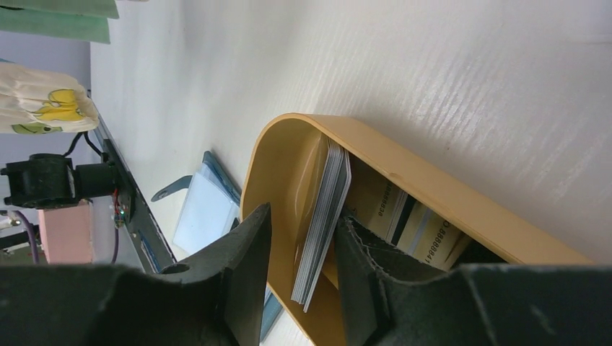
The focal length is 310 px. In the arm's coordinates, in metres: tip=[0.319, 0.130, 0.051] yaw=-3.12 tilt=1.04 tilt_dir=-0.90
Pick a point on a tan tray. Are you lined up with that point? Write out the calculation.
Tan tray: pixel (287, 158)
Spot straight below the gripper: (321, 204)
Error right in the picture: about -0.035 m
Error up in the picture: about 0.021 m
Picture right, in the arm's axes = (cos(yaw), sin(yaw)) = (cos(-3.12), sin(-3.12)) = (-1.000, -0.022)
Picture up, in the arm's axes = (-sin(yaw), cos(yaw)) = (0.022, -1.000)
Move = error right * picture right + error up * picture up = -0.035 * (-1.000, -0.022) + 0.021 * (0.022, -1.000) = (0.035, -0.020) m
Goal = tip + move = (0.319, 0.130) + (0.035, -0.020) = (0.354, 0.110) m
Distance to move = sqrt(0.035^2 + (-0.020)^2) = 0.040 m
Lined up (within 0.02 m)? 0.040 >= 0.02, so no
